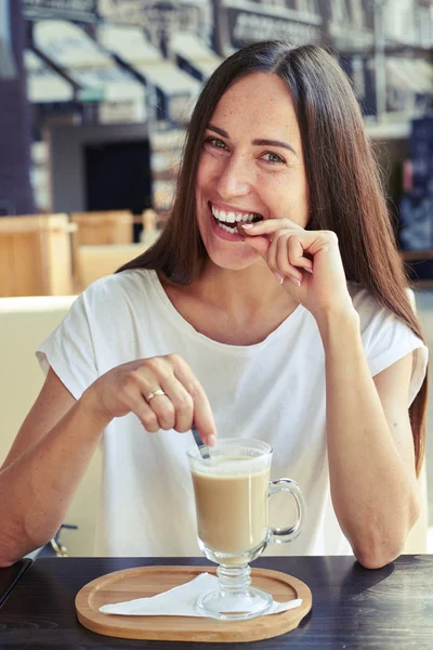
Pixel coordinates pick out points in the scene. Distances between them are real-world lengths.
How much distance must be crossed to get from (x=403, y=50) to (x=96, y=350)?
10146mm

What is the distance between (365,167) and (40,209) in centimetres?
892

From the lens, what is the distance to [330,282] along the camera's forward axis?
4.50 feet

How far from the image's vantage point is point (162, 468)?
1.57 metres

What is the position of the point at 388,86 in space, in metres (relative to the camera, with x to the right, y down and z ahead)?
(2.02, -2.82, 10.75)

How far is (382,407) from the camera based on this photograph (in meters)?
1.48

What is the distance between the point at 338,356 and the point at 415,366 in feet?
1.07

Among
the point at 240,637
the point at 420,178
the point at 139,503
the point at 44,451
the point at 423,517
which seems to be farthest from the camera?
the point at 420,178

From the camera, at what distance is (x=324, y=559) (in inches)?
48.8

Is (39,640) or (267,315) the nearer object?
(39,640)

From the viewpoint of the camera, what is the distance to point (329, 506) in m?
1.62

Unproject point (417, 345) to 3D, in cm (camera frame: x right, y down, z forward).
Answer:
(35, 3, 159)

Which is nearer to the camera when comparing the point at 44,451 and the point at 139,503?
the point at 44,451

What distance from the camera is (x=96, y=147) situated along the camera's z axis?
1039 cm

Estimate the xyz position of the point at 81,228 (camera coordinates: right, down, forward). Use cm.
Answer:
(-120, -86, 809)

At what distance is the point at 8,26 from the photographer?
10.2 meters

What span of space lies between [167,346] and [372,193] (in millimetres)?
466

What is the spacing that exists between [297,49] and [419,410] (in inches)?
27.1

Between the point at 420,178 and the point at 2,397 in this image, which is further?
the point at 420,178

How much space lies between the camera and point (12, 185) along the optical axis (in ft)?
32.9

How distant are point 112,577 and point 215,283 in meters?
0.69

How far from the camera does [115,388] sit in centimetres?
114

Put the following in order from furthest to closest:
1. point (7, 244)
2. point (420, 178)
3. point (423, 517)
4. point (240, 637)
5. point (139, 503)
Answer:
point (420, 178) > point (7, 244) > point (423, 517) > point (139, 503) > point (240, 637)
